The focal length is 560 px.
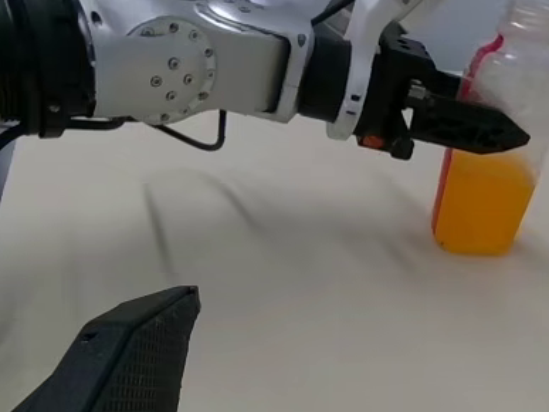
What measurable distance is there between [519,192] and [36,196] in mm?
318

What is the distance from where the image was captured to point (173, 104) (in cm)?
30.3

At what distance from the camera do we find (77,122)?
30.1 cm

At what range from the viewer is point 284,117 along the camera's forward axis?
0.332 meters

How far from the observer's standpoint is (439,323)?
298mm

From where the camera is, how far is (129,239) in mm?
356

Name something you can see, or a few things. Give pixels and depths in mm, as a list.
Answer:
- drink (480,203): 342 mm

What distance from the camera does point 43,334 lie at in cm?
28.3

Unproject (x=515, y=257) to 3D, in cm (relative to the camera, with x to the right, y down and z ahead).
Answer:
(16.1, 3.5, 36.1)

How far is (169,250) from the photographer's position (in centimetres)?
34.7

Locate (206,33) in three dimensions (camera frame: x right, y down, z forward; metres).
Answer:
(-0.033, -0.085, 0.290)

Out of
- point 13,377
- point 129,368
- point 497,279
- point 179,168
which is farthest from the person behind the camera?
point 179,168

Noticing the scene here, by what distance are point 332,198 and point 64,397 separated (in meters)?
0.358

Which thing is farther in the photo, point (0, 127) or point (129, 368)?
point (0, 127)

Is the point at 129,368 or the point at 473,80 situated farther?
the point at 473,80

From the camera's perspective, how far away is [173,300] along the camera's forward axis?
9.3 cm

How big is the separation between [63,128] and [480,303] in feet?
0.802

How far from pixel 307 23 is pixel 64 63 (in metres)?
0.126
